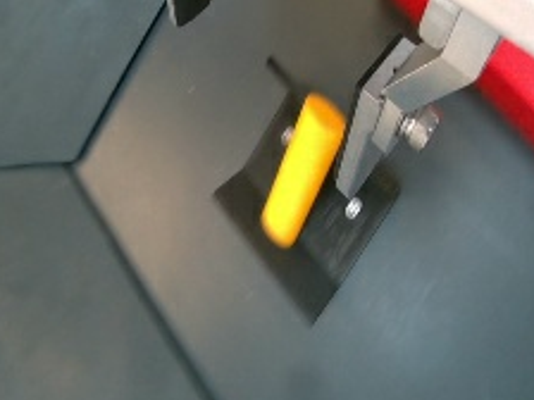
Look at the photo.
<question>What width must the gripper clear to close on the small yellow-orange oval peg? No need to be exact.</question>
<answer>3 cm</answer>
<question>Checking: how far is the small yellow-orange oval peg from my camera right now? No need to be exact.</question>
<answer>26 cm</answer>
